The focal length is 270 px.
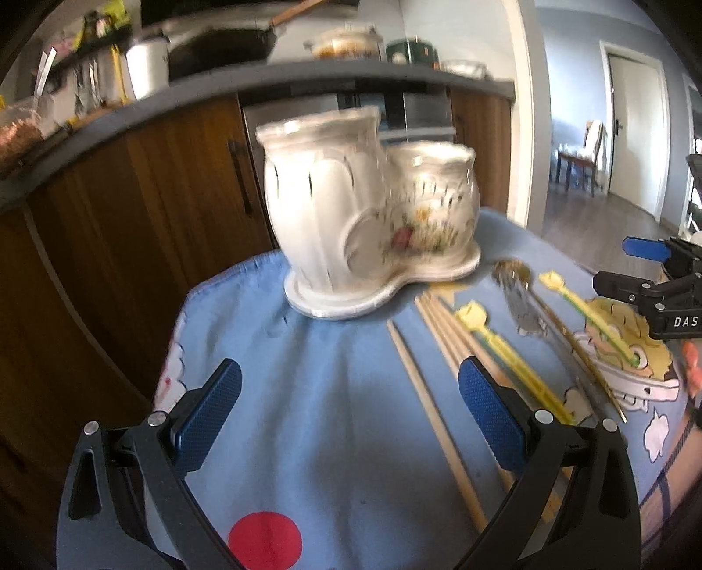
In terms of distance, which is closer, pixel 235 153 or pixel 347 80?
pixel 235 153

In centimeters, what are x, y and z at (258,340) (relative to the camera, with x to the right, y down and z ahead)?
(-7.0, 4.1, 20.2)

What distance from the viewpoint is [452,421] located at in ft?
0.439

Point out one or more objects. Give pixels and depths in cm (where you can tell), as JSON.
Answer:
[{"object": "blue cloth", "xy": [333, 394], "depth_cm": 16.0}, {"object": "metal fork", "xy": [521, 302], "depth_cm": 20.4}, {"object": "white ceramic two-pot utensil holder", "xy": [363, 205], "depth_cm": 15.6}, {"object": "grey counter", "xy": [306, 74], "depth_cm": 38.3}, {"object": "gold utensil", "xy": [583, 355]}]

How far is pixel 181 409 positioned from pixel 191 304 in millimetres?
214

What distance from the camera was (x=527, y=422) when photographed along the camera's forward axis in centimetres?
6.2

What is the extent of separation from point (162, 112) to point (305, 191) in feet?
1.305

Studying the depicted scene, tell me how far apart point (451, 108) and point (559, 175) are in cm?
273.1

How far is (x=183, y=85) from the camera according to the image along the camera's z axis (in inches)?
11.10

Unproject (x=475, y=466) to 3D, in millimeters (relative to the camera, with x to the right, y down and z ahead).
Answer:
(68, 95, 108)

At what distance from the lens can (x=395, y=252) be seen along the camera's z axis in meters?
0.196

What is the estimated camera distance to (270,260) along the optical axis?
29.2 centimetres

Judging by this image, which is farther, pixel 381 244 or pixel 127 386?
pixel 127 386

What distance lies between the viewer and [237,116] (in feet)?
1.259

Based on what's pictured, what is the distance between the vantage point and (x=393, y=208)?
0.562ft

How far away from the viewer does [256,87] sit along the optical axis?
362 millimetres

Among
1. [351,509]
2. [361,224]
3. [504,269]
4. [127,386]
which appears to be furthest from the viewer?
[127,386]

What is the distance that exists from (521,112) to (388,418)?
1.185 m
